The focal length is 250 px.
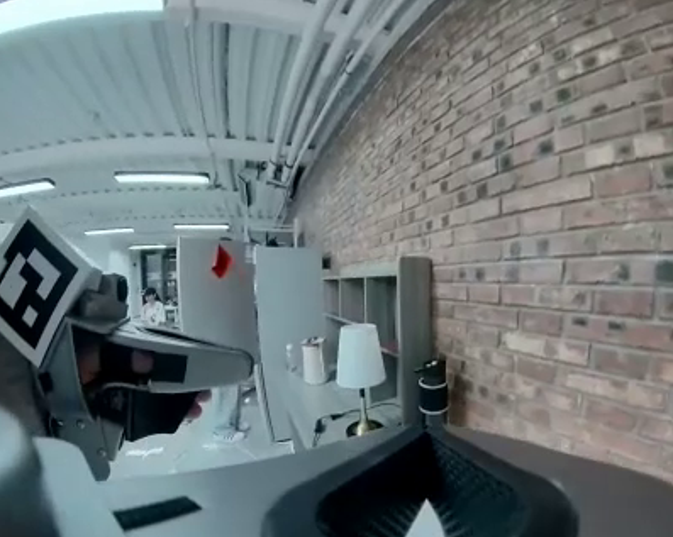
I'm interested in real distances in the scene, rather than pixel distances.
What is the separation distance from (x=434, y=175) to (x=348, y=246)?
875mm

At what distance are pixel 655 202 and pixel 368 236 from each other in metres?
1.178

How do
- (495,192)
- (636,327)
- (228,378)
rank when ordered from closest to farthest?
1. (228,378)
2. (636,327)
3. (495,192)

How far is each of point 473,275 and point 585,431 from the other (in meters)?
0.486

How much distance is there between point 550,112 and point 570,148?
11.3 centimetres

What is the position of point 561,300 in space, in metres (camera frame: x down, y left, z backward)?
(0.055, -0.451, -0.385)

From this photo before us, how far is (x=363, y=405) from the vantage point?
2.504 ft

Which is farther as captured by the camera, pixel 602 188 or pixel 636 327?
pixel 602 188

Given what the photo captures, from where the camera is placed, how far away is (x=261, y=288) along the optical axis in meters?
1.809

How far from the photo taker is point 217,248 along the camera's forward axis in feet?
5.354

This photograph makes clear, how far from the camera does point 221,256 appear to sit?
1.647 m

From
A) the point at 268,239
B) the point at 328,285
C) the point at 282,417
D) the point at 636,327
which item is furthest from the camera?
the point at 268,239

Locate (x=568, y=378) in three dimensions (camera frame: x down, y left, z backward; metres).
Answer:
(0.223, -0.461, -0.348)

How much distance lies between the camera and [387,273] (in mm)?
855

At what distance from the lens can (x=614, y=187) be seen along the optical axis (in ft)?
0.934

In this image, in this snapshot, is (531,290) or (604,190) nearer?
(604,190)

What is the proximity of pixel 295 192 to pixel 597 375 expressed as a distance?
12.559ft

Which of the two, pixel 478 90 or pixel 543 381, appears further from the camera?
pixel 478 90

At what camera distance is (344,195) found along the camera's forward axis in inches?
68.05

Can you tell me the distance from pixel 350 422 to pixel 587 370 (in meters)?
0.786

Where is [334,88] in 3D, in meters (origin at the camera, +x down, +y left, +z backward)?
(-1.129, 0.076, -1.541)

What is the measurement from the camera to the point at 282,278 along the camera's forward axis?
1852 mm

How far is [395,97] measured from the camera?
111.5 cm
